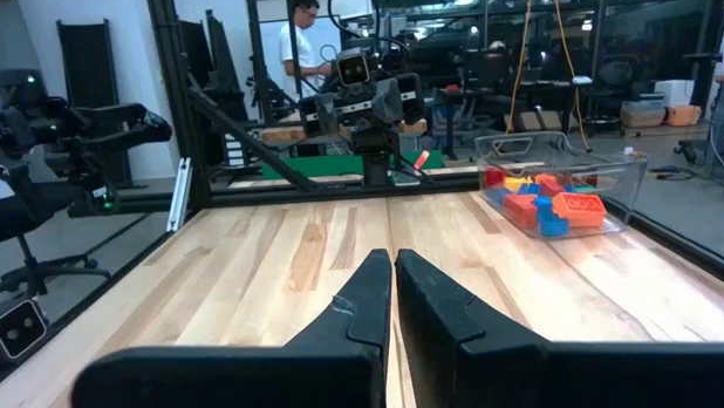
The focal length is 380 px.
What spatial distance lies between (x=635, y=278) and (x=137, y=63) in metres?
4.928

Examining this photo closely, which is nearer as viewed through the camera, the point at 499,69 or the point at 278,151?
the point at 278,151

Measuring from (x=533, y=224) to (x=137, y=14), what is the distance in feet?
15.911

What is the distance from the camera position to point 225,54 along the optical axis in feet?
13.456

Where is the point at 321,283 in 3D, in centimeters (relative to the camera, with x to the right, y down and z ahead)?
(-5.0, 9.8, 47.4)

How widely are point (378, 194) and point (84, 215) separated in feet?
2.043

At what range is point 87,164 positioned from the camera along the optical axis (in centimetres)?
79.4

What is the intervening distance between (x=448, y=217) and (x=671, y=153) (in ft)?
14.758

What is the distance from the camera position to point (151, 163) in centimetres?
458.4

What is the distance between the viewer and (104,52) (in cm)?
402.4

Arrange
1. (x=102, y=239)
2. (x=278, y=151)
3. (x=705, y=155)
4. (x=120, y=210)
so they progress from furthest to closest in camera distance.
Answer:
(x=705, y=155) > (x=278, y=151) > (x=120, y=210) > (x=102, y=239)

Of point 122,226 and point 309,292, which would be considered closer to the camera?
point 309,292

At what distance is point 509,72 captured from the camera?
418.7 cm

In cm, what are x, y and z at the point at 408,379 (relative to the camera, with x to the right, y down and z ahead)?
(3.9, 14.7, 31.9)

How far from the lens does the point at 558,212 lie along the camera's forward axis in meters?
0.544

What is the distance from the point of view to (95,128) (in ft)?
2.712

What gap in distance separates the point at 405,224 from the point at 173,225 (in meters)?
0.416

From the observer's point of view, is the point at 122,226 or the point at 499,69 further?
the point at 499,69

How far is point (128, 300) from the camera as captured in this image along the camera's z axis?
18.29 inches

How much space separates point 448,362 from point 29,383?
44.2cm

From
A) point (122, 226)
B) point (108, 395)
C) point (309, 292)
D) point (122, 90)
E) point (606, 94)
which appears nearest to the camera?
point (108, 395)

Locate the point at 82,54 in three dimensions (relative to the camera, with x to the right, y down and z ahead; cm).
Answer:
(-296.9, -158.8, 401.6)

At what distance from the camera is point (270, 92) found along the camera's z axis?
2543mm
